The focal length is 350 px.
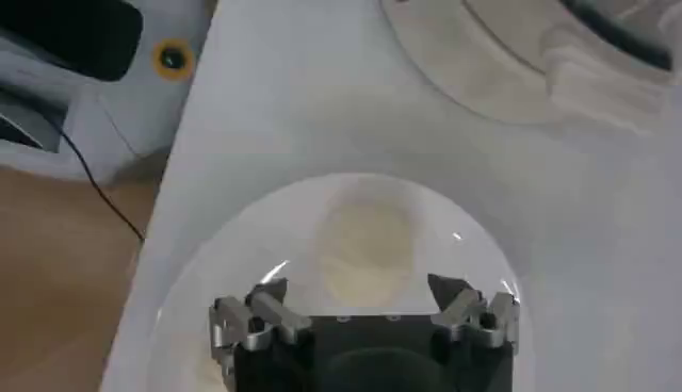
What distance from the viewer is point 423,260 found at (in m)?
0.295

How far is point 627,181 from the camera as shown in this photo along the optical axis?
14.45 inches

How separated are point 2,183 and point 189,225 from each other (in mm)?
954

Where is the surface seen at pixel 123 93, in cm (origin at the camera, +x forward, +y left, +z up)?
(70.0, 44.9, 21.9)

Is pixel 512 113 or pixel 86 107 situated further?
pixel 86 107

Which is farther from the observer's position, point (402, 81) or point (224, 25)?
point (402, 81)

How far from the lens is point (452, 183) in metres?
0.318

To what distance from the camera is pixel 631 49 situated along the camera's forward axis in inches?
7.28

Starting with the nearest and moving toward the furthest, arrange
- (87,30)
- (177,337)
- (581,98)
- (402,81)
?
(581,98)
(177,337)
(402,81)
(87,30)

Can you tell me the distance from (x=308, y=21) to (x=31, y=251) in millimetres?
995

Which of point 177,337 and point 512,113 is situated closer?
point 177,337

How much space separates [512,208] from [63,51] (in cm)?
80.8

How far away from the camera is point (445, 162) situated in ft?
1.043

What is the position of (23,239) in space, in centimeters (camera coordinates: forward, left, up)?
(86.8, 80.9, -9.7)

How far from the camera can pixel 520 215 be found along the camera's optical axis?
33.3 cm

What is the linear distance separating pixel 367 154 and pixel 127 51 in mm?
654

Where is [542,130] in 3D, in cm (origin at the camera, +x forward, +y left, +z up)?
(34.6, -20.0, 7.1)

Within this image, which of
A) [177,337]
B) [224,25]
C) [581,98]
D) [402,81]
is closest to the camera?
[581,98]

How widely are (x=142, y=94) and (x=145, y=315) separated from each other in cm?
60.8

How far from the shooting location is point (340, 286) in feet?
0.926

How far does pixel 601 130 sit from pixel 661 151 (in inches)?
3.30

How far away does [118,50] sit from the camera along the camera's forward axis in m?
0.683

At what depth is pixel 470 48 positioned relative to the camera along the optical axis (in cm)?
25.4
